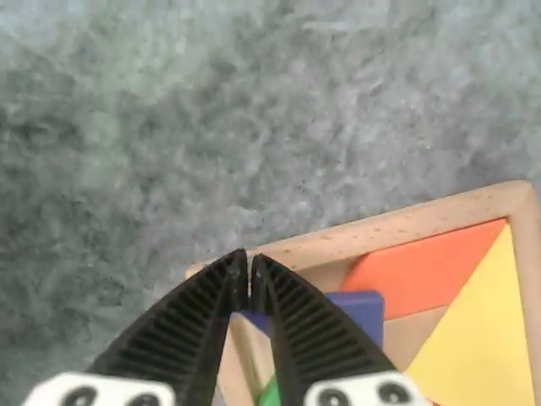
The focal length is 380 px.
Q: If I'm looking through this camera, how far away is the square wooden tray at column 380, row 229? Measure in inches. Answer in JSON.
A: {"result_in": 5.5}
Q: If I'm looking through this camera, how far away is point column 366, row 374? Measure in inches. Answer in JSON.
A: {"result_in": 3.2}
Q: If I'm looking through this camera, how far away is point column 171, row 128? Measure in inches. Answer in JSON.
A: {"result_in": 5.6}
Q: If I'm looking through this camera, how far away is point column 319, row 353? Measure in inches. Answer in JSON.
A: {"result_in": 3.4}
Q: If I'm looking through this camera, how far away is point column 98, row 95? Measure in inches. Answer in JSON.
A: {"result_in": 5.5}
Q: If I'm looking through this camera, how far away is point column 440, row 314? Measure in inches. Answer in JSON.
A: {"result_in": 5.7}
